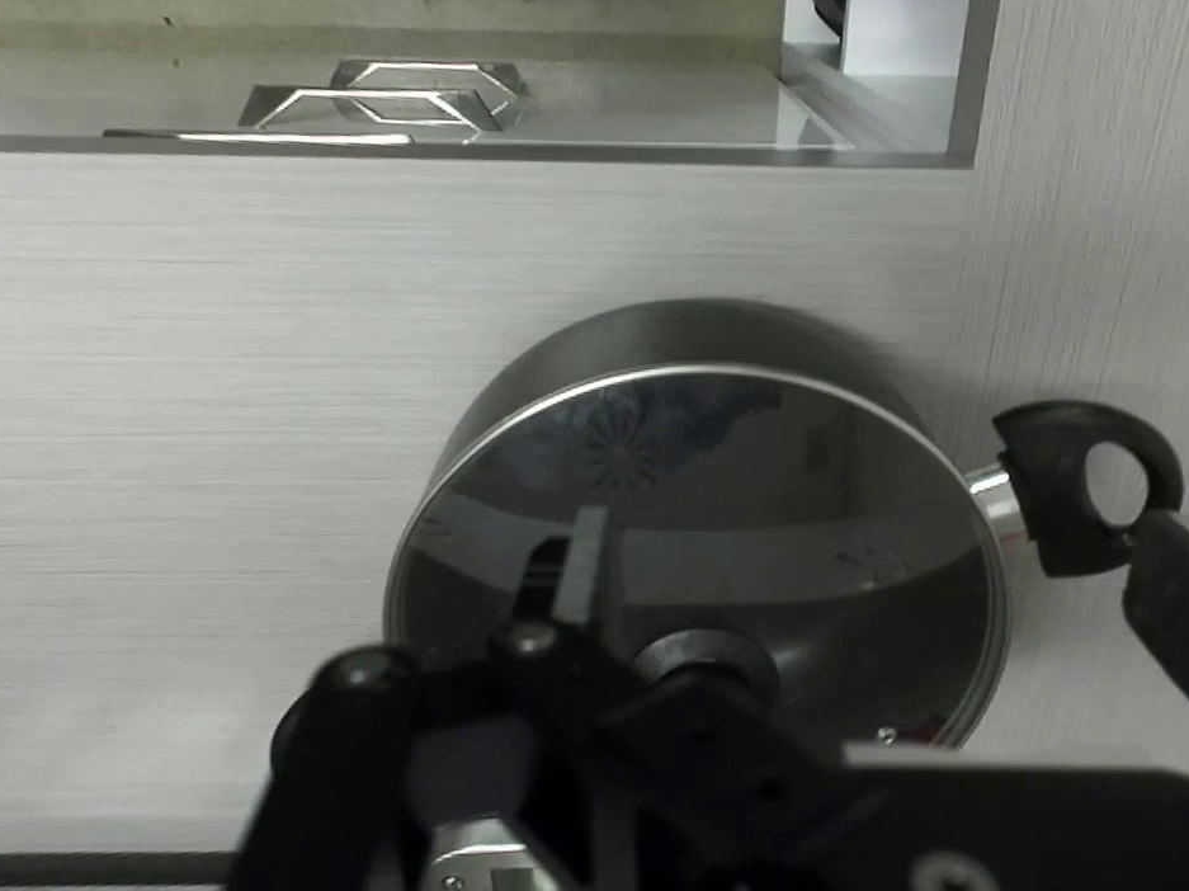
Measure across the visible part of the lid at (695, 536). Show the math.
Physical size ≈ 22.0 cm
Edge pixels: (433, 489), (1002, 593)
Size in pixels = √((1002 − 433)² + (593 − 489)²) = 578 px
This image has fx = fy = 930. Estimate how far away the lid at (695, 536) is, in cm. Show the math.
Distance = focal length × physical size / size in pixels = 930 × 22.0 / 578 = 35.4 cm
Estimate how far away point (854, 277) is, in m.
0.418
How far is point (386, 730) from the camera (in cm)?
9.8
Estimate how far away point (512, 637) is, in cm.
11.5
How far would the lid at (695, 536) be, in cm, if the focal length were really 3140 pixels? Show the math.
Distance = focal length × physical size / size in pixels = 3140 × 22.0 / 578 = 119.5 cm
